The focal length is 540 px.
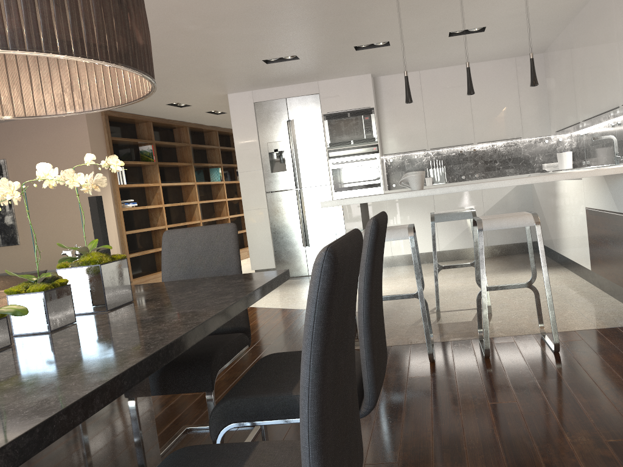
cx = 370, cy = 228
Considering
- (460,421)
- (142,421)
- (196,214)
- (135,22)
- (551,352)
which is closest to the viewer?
(135,22)

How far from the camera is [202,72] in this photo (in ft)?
18.8

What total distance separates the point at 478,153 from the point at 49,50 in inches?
258

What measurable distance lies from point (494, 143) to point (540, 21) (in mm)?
2149

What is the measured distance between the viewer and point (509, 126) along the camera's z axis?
6.91 metres

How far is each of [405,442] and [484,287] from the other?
1.12m

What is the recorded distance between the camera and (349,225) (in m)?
6.99

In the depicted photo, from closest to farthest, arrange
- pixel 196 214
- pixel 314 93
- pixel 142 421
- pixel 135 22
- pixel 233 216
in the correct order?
pixel 135 22, pixel 142 421, pixel 314 93, pixel 196 214, pixel 233 216

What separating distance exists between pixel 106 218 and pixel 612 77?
20.0 ft

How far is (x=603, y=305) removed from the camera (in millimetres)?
3916

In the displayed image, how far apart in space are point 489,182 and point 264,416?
2.29 m

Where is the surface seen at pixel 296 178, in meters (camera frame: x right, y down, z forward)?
(-0.97, -0.66, 7.05)

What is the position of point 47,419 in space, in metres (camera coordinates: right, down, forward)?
(-0.48, 0.29, 0.80)

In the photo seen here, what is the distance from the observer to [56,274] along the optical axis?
1516mm

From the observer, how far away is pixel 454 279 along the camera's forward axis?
5633mm

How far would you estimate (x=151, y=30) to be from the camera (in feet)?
14.0

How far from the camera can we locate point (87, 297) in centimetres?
167

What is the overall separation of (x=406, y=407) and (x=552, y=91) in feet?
16.9

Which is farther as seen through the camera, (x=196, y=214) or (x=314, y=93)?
(x=196, y=214)

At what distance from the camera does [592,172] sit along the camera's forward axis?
10.9ft

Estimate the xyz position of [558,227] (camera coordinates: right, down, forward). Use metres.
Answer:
(1.93, 0.00, 5.50)

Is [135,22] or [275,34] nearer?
[135,22]

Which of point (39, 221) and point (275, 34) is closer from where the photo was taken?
point (275, 34)
